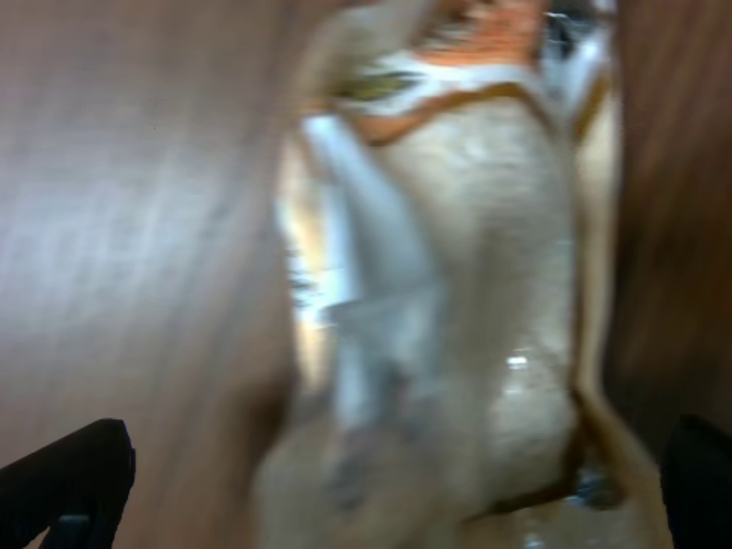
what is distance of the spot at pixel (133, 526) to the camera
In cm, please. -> 13.0 cm.
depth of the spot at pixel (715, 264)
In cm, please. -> 12.4 cm.
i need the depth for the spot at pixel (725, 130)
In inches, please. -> 4.8 in.
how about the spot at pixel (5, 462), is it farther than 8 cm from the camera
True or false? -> True.
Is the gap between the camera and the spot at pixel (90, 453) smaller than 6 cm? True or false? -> False.
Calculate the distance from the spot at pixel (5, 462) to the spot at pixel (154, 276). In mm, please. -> 64 mm.
